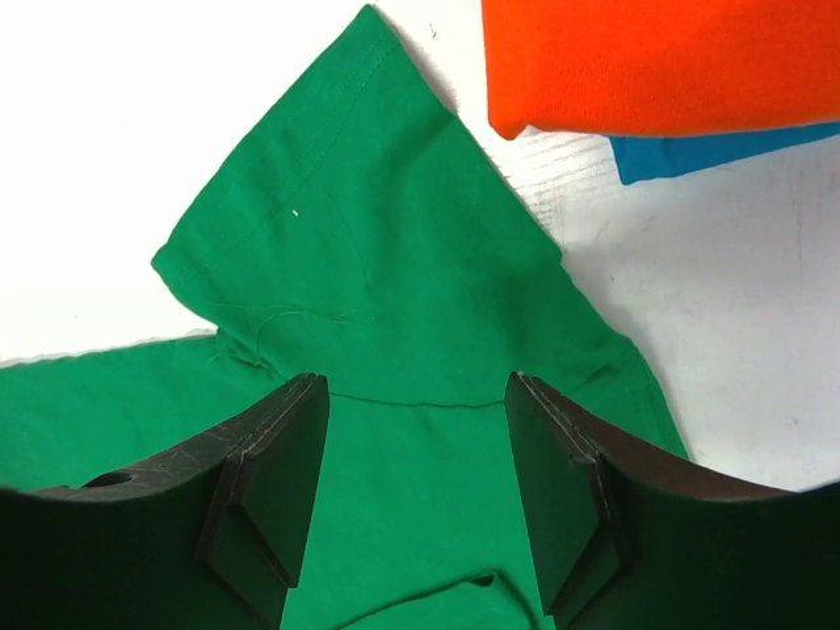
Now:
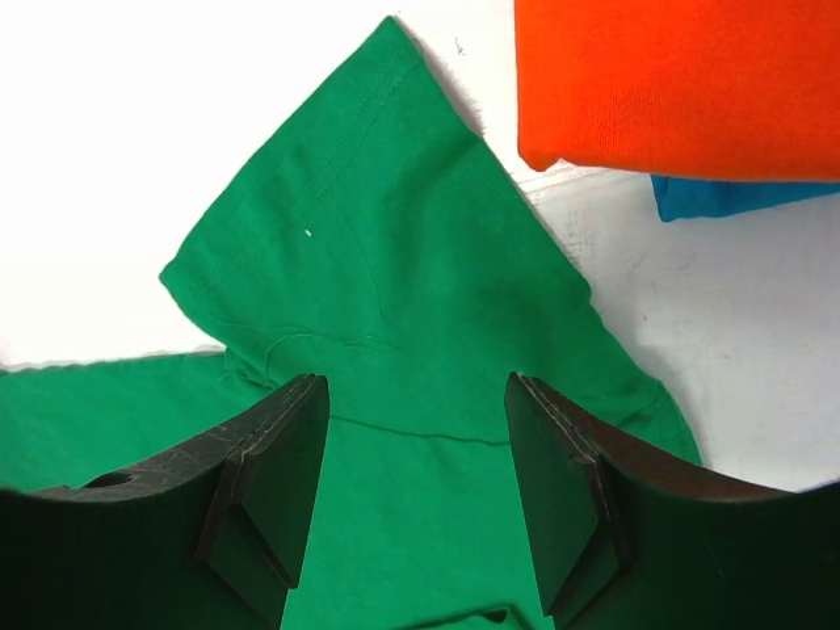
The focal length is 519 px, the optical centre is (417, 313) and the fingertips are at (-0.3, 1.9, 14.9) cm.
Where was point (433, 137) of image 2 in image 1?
[411, 115]
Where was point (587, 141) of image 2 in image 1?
[553, 106]
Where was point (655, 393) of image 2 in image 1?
[624, 347]
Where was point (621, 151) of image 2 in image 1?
[581, 113]
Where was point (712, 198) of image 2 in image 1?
[666, 159]
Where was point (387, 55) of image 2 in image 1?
[367, 40]
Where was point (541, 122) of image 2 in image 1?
[509, 92]
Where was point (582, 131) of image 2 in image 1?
[548, 98]
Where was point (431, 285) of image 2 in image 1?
[412, 257]
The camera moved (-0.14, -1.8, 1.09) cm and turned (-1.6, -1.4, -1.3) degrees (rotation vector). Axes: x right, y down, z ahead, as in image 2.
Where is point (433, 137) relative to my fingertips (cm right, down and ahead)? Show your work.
Same point in image 1: (411, 115)
Lens distortion: small
Corrected for the turn = (411, 115) rotated by (1.6, 1.4, 1.3) degrees = (428, 98)
Parallax in y = 98 − 137 = -39 px
Pixels from centre = 98 − 313 = -215 px
Depth = (focal length × move down − pixels from centre × move ahead) / parallax = (519 × (-1.8) − (-215) × 1.09) / (-39) = (-934.2 − (-234.35)) / (-39) = -699.85 / (-39) = 17.9 cm
Right of the camera = (x − centre x) × depth / focal length = (433 − 417) × 17.9 / 519 = 0.6 cm
Down from the camera = (y − centre y) × depth / focal length = (137 − 313) × 17.9 / 519 = -6.1 cm
Offset = (right, down, depth) − fingertips = (0.6, -6.1, 17.9) − (-0.3, 1.9, 14.9) = (0.9, -8.0, 3.0) cm
Between the fingers? no
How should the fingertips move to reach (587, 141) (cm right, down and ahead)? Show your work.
Same point in image 1: (553, 106)
Lens distortion: small
Corrected for the turn = (553, 106) rotated by (1.6, 1.4, 1.3) degrees = (573, 91)
Parallax in y = 91 − 141 = -50 px
Pixels from centre = 91 − 313 = -222 px
Depth = (focal length × move down − pixels from centre × move ahead) / parallax = (519 × (-1.8) − (-222) × 1.09) / (-50) = (-934.2 − (-241.98)) / (-50) = -692.22 / (-50) = 13.8 cm
Right of the camera = (x − centre x) × depth / focal length = (587 − 417) × 13.8 / 519 = 4.5 cm
Down from the camera = (y − centre y) × depth / focal length = (141 − 313) × 13.8 / 519 = -4.6 cm
Offset = (right, down, depth) − fingertips = (4.5, -4.6, 13.8) − (-0.3, 1.9, 14.9) = (4.8, -6.5, -1.1) cm
Between the fingers? no
